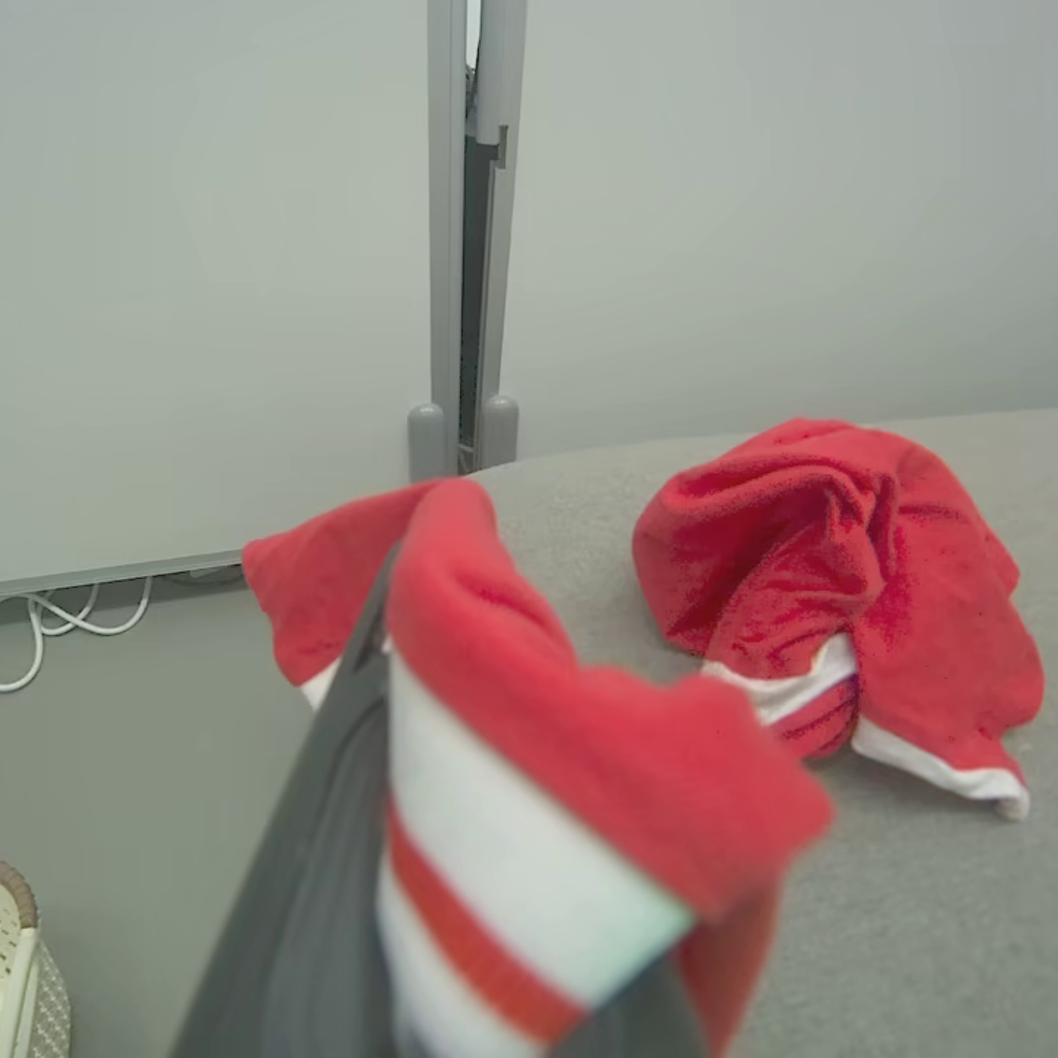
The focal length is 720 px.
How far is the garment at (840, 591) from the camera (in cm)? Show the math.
Real size ≈ 15.5 cm
Edge pixels: (635, 528), (1036, 652)
Apparent size = √((1036 − 635)² + (652 − 528)²) = 420 px
Depth = focal length × real size ÷ apparent size = 720 × 15.5 ÷ 420 = 26.6 cm
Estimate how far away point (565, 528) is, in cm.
40.3
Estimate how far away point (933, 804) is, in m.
0.255
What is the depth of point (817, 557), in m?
0.246
